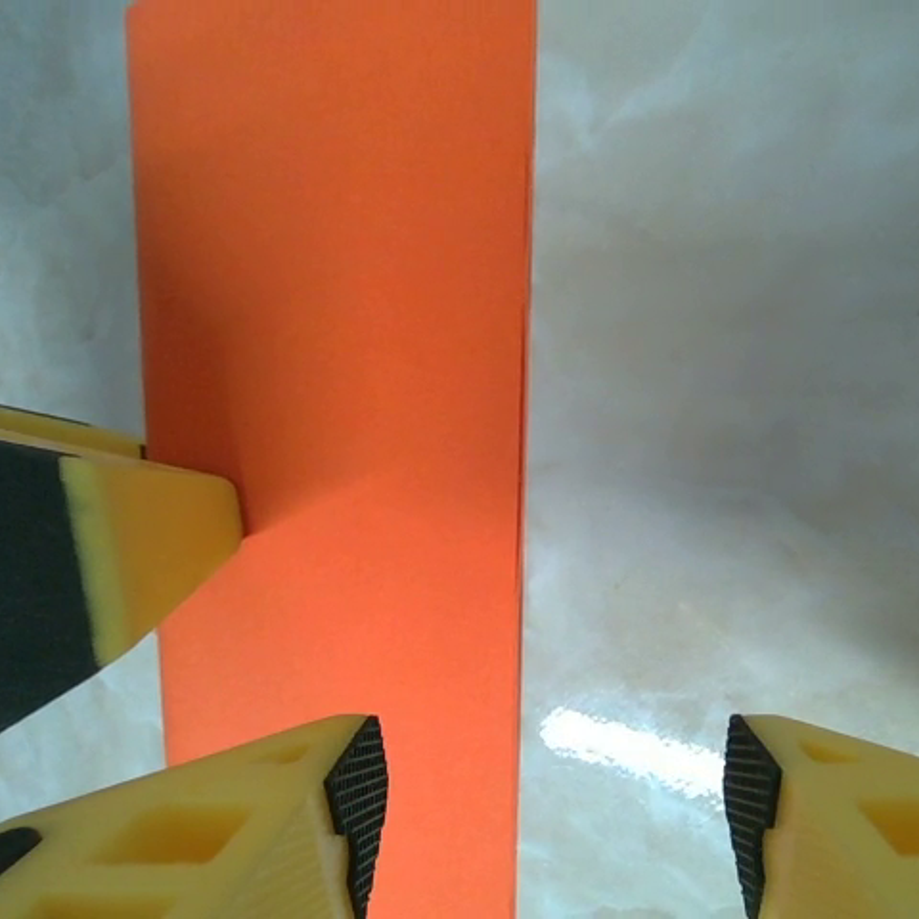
Question: Report the distance the thin bright orange paper sheet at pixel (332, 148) lies ahead of the fingertips along the gripper's heading. Answer in centimeters.
Answer: 9.8 centimetres.

Question: What left-right shift would put the TCP in line with the thin bright orange paper sheet? Answer in centimeters.
Answer: Left: 4.5 centimetres.

